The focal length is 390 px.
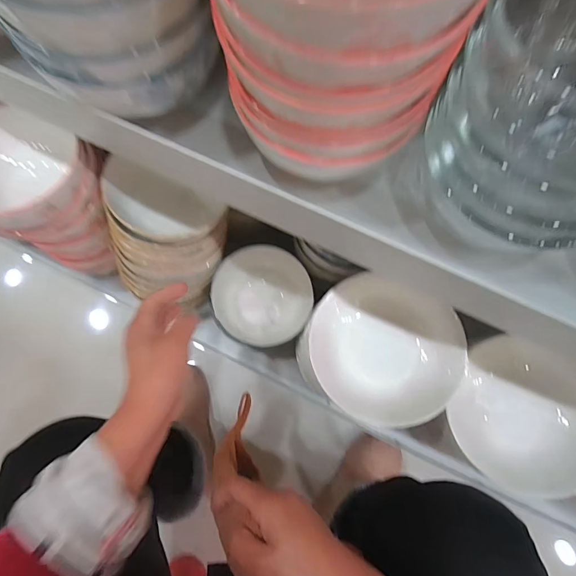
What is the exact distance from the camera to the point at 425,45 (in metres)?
0.171

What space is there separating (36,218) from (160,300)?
0.577ft

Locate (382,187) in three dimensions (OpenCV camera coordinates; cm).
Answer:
(7.8, -8.4, 32.6)

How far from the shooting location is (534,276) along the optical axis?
31.8cm

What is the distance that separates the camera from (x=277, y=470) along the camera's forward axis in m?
0.758

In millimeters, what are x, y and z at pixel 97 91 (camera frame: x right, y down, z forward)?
(-129, -133, 255)

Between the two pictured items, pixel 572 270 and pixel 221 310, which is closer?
pixel 572 270

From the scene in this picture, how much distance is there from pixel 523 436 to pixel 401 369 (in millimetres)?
168

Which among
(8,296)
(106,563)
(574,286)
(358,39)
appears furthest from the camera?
(8,296)

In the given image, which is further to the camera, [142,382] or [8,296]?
[8,296]

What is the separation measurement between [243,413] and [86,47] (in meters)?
0.390

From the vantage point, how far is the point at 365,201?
0.322 metres

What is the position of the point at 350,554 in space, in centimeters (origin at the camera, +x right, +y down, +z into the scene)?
(4.8, 20.8, 30.4)

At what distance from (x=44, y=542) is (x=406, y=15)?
14.10 inches

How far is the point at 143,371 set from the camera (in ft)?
1.064

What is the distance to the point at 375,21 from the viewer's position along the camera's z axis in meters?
0.149

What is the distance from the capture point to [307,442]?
77.8 cm

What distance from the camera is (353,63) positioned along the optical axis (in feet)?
0.557

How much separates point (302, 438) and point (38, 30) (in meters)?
0.741

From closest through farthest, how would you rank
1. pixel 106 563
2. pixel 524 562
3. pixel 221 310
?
pixel 106 563 → pixel 524 562 → pixel 221 310

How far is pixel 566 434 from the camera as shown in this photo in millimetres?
456

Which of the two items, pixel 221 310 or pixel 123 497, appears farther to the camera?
pixel 221 310

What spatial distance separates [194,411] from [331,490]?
285 millimetres
